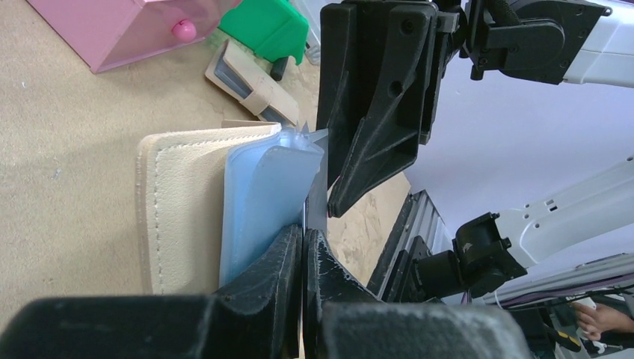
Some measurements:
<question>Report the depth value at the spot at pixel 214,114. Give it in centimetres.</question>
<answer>31.2 centimetres</answer>
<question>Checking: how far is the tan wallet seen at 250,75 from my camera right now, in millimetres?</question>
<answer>328 millimetres</answer>
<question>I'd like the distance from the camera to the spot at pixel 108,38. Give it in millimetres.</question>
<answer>211 millimetres</answer>
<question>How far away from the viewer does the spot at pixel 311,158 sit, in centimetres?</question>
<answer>13.3 centimetres</answer>
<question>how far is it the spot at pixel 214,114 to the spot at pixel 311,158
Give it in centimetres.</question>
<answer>21.3 centimetres</answer>
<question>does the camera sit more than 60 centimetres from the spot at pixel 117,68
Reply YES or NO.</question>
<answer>NO</answer>
